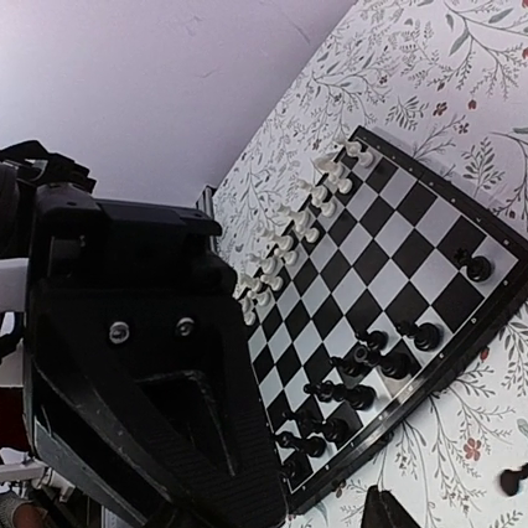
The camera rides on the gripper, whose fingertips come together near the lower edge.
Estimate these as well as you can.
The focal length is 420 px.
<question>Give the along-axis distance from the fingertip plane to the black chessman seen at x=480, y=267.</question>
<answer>17.2cm</answer>
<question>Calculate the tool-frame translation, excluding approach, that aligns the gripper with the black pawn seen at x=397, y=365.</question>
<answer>right by 8.8cm, down by 7.9cm</answer>
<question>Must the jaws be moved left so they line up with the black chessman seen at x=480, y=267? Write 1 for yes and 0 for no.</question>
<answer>0</answer>
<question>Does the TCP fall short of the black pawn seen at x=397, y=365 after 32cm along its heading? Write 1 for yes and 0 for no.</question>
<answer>0</answer>
